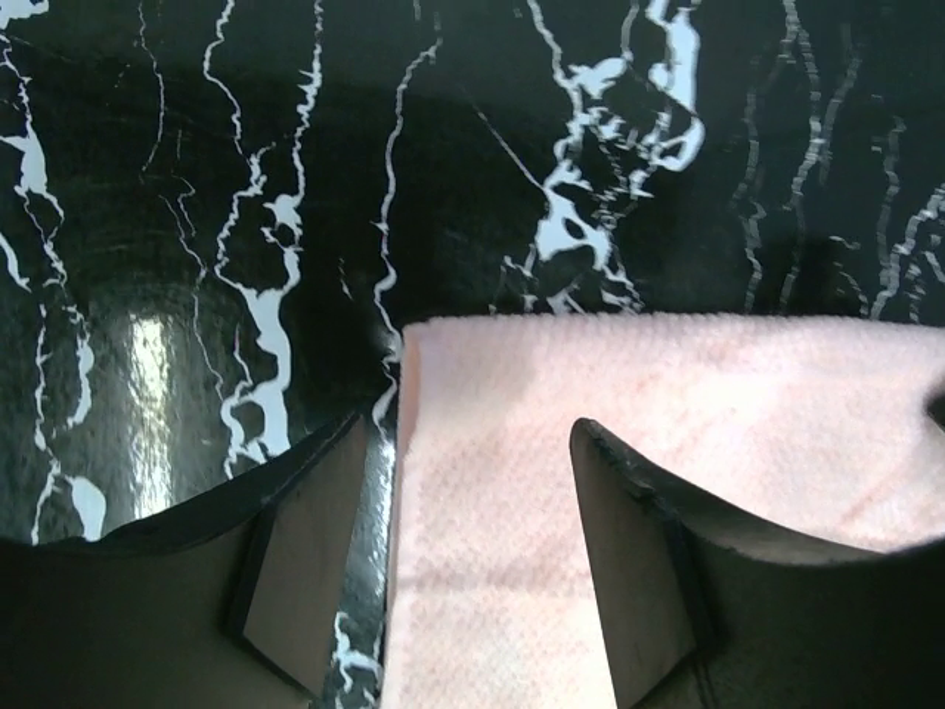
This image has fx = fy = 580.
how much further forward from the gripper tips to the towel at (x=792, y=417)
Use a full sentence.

The axial distance from the jaws to the towel at (x=792, y=417) is 4.8cm.

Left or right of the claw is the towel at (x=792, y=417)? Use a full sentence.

The side of the gripper that the towel at (x=792, y=417) is on is the right.

